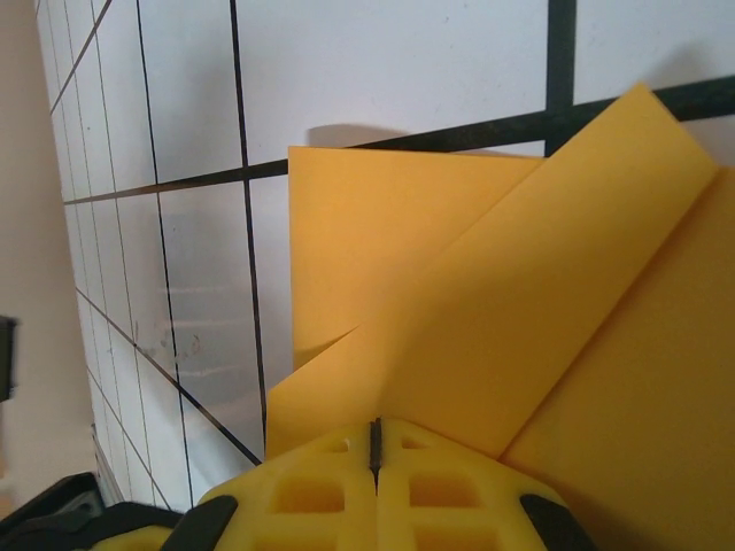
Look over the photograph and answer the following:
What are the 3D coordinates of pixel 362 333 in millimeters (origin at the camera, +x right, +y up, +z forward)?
(-1, -11, 93)

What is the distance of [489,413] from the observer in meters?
0.073

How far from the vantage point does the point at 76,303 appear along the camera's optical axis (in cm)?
56.9

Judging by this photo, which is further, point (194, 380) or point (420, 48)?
point (194, 380)

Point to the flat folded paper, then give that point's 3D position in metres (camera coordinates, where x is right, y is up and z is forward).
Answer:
(459, 264), at (0.015, 0.003, 0.072)

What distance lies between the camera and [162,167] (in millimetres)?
204

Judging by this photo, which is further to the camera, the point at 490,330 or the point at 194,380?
the point at 194,380

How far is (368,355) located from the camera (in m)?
0.093

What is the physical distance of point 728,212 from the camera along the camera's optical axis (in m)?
0.047

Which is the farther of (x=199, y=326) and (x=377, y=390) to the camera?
(x=199, y=326)

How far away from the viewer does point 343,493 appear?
0.217ft

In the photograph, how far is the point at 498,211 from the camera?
6.6cm

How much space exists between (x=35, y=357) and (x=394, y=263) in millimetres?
635

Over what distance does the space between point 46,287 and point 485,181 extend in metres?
0.634

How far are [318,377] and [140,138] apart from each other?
0.182 m

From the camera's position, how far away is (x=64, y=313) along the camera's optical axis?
0.565m

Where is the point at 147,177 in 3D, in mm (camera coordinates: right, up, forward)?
(-110, 51, 225)

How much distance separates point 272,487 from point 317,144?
0.074 meters
